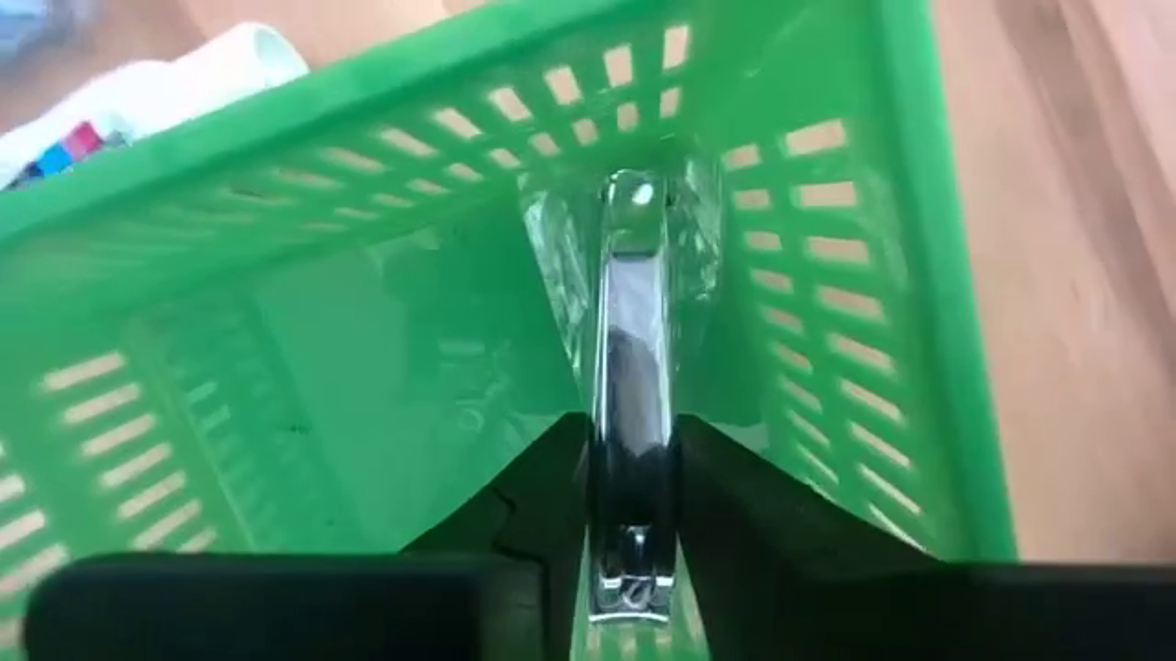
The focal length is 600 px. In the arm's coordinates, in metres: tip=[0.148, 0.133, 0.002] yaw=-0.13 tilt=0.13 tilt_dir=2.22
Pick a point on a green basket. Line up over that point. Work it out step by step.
Green basket: at (368, 349)
Spot straight below the gripper: (642, 434)
Offset right in the image ~ -0.057 m
Offset up in the image ~ 0.011 m
Image right, in the arm's axes = (cos(yaw), sin(yaw)) = (cos(-0.13), sin(-0.13)) = (0.992, -0.130)
Image up, in the arm's axes = (-sin(yaw), cos(yaw)) = (0.130, 0.992)
Move = offset right * image right + offset up * image up = -0.057 * (0.992, -0.130) + 0.011 * (0.130, 0.992) = (-0.055, 0.018) m
Target = tip + move = (0.148, 0.133) + (-0.055, 0.018) = (0.093, 0.151) m
Length of the move = sqrt((-0.055)**2 + 0.018**2) = 0.058 m
Already lined up (within 0.02 m)? 0.058 >= 0.02, so no
